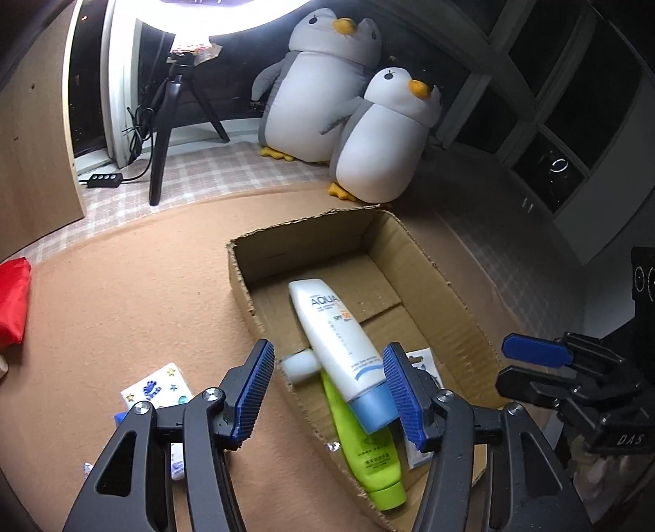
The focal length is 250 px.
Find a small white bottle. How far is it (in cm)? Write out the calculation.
Location: (301, 364)
Edge pixels: (293, 353), (306, 379)
Apparent size = √((306 − 293)² + (379 − 353)²) = 29 px
Actual size ≈ 2.3 cm
Distance = focal length × actual size ÷ apparent size = 250 × 2.3 ÷ 29 = 19.8 cm
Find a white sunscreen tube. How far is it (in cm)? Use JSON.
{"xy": [336, 339], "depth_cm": 18.6}
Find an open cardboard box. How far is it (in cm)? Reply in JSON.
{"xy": [425, 262], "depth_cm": 23.7}
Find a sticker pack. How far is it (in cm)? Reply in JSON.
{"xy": [155, 388], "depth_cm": 13.3}
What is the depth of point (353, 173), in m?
0.312
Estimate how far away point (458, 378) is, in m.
0.227
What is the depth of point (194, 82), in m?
0.222
